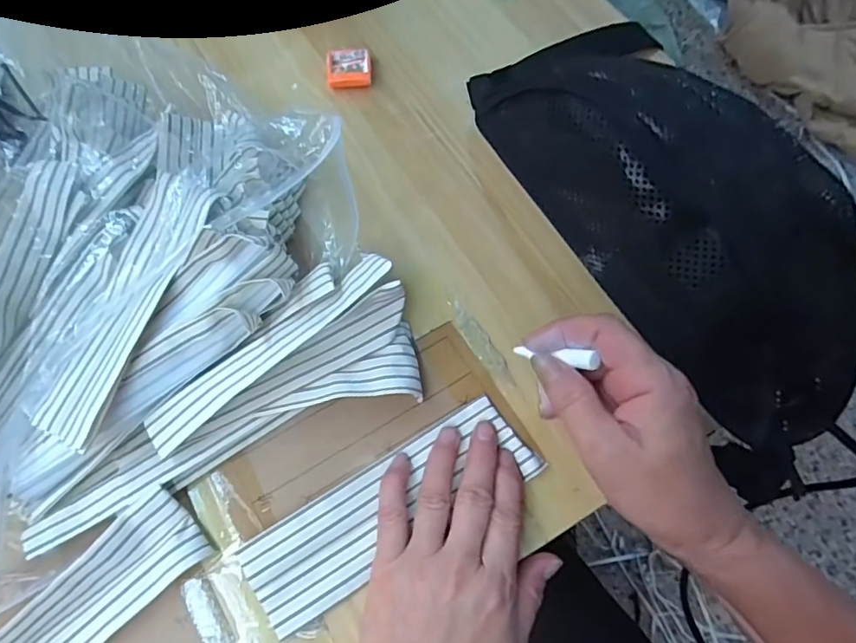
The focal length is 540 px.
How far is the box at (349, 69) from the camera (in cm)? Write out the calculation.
Edges: (326, 68), (372, 68)
Actual span: about 3.6 cm
Span in the image = 372 - 326 = 46 px
Distance from the camera = focal length * actual span / span in the image = 540 * 3.6 / 46 = 42.3 cm
